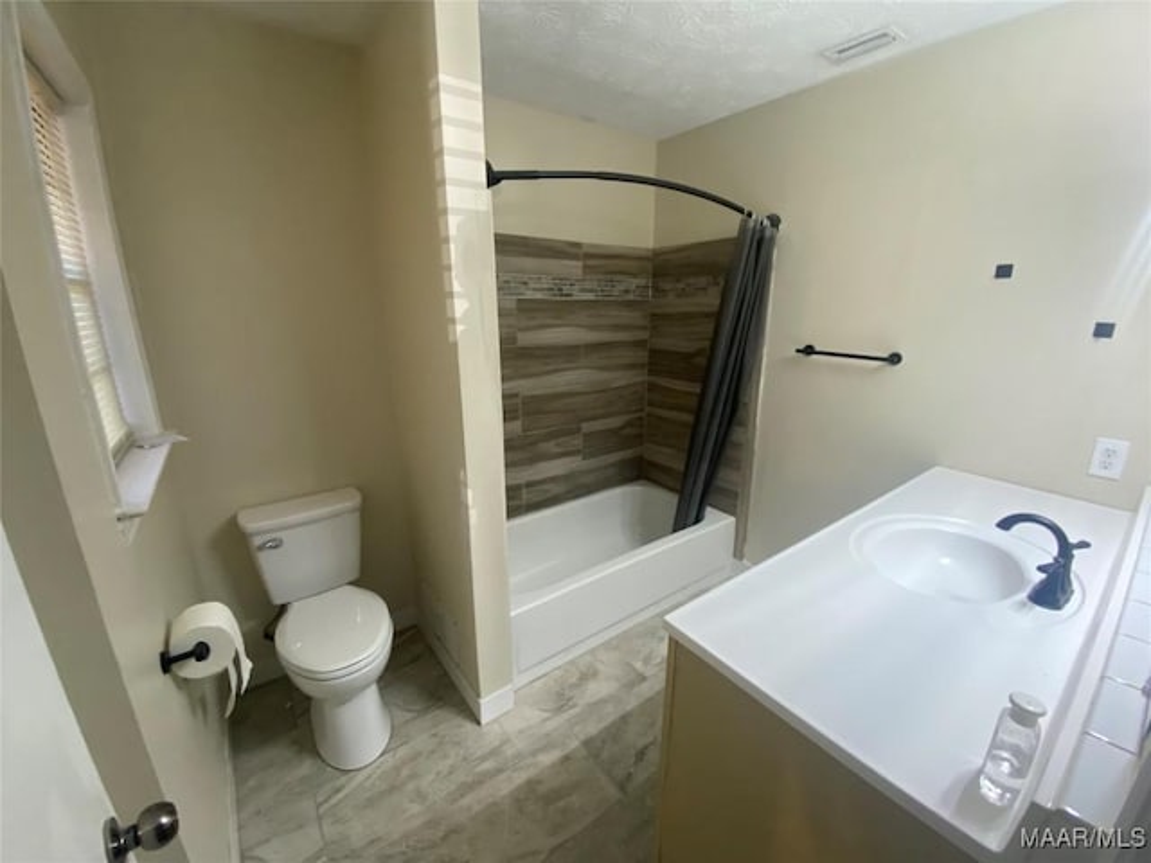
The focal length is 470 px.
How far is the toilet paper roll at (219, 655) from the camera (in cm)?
107.0
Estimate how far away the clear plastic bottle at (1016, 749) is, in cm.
62.5
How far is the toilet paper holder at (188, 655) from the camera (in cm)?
102.5
